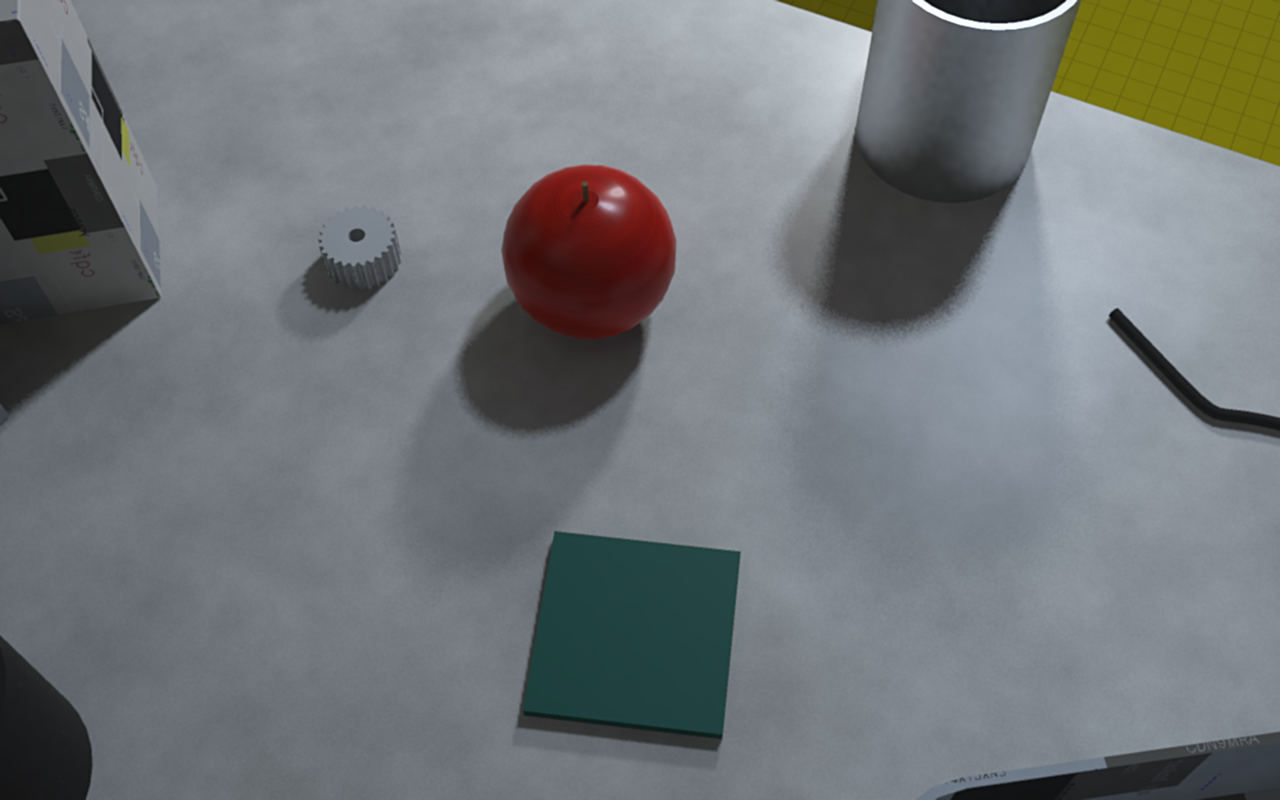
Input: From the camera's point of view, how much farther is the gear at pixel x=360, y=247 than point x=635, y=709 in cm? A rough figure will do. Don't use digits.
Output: ten centimetres
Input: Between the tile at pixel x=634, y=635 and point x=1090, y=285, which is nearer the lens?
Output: the tile at pixel x=634, y=635
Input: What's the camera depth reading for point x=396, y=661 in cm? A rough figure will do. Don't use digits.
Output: fifty-four centimetres
